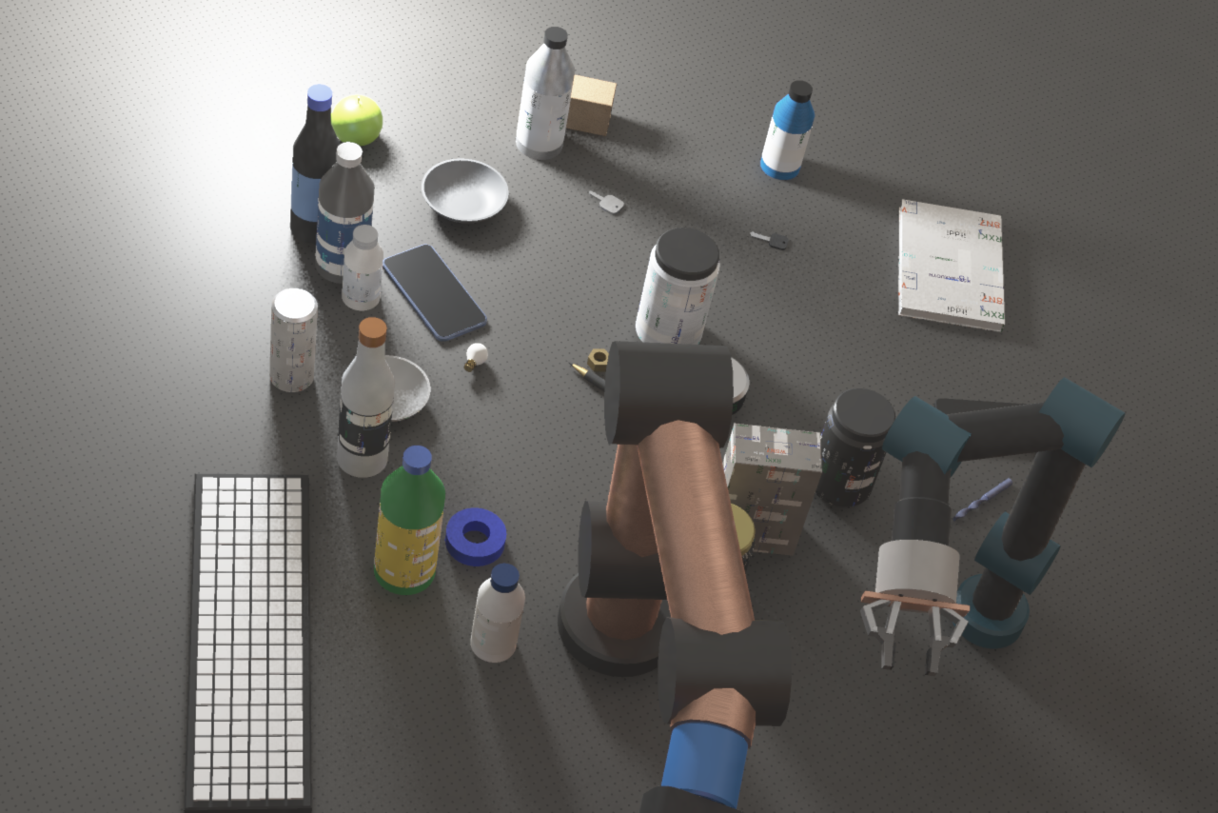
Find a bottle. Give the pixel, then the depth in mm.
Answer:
[342,209], 2629 mm

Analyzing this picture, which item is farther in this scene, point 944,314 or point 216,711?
point 944,314

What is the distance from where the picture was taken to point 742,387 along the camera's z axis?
104.87 inches

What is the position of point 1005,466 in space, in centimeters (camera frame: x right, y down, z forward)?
(49.0, 7.5, 268.8)

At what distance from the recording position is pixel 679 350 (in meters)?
2.165

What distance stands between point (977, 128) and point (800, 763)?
3.609 feet

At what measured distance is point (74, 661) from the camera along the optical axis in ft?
7.648

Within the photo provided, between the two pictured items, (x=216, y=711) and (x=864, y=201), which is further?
(x=864, y=201)

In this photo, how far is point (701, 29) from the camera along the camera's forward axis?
3.137 meters

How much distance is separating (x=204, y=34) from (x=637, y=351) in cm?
111.4

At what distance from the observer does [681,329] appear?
8.812 feet

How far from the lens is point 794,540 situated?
2.530 metres

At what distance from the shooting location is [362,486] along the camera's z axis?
2532mm

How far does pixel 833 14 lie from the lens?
10.498ft

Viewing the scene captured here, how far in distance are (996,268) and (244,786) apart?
123.8 cm

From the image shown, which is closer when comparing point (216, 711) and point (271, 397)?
point (216, 711)

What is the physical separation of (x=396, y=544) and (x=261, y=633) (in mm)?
176

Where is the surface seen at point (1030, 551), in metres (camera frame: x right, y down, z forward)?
(0.462, 0.159, 2.385)
